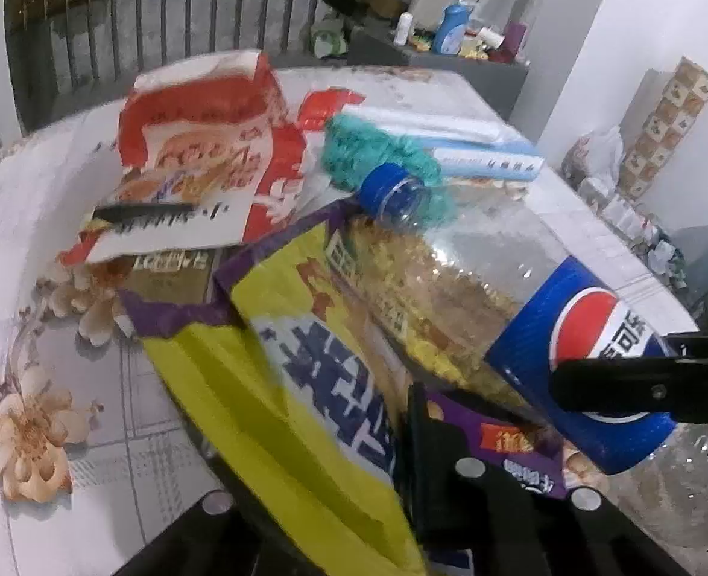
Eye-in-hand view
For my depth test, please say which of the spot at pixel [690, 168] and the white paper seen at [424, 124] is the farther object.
The spot at pixel [690, 168].

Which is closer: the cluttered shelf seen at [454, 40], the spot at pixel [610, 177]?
The cluttered shelf seen at [454, 40].

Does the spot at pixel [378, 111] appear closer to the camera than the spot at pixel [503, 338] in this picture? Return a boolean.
False

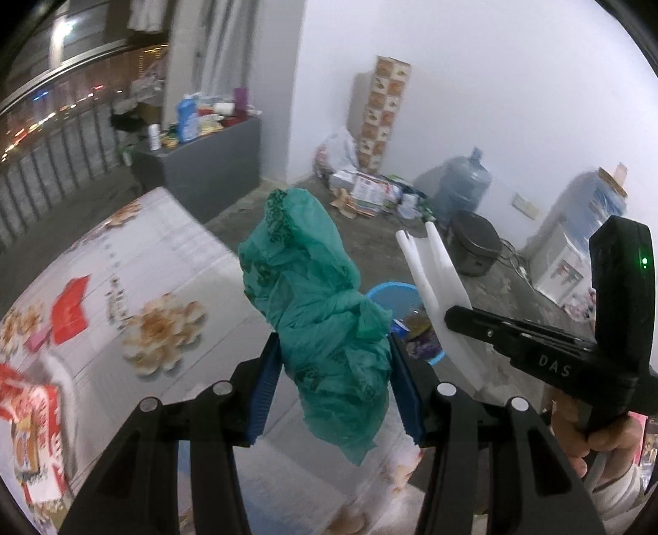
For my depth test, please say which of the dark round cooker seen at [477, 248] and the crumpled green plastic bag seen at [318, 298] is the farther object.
The dark round cooker.

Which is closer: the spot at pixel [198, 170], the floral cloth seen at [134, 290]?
The floral cloth seen at [134, 290].

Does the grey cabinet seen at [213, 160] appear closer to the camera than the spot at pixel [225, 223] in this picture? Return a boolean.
True

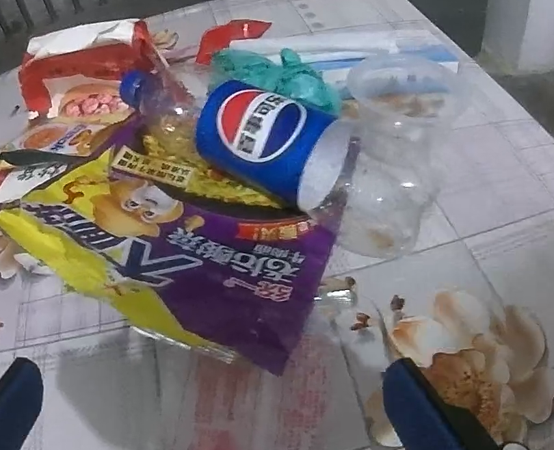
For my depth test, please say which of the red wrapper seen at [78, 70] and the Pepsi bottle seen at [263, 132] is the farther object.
The red wrapper.

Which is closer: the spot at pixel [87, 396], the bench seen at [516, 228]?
The spot at pixel [87, 396].

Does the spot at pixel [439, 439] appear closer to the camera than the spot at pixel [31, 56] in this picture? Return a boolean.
True

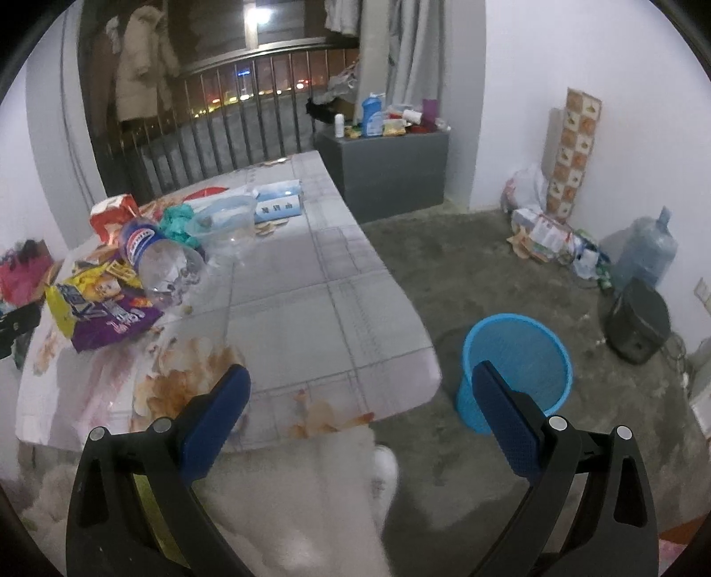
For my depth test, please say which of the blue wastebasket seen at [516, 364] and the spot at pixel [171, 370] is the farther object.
The blue wastebasket seen at [516, 364].

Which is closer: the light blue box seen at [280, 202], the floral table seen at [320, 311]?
The floral table.

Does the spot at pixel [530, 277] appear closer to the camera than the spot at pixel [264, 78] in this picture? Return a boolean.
True

